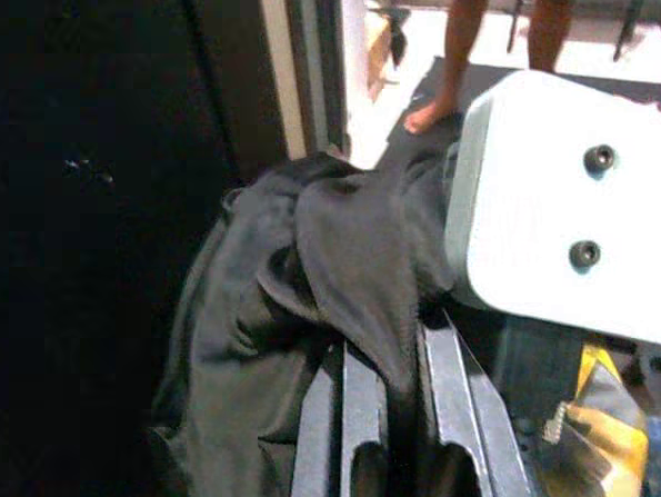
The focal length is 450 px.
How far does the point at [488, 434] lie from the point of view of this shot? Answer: roughly 6.7 centimeters
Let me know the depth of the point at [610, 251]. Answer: roughly 9.3 centimeters
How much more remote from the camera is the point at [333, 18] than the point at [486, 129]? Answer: roughly 91.6 centimeters
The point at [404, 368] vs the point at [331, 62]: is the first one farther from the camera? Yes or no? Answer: no
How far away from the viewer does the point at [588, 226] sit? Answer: roughly 8.8 centimeters
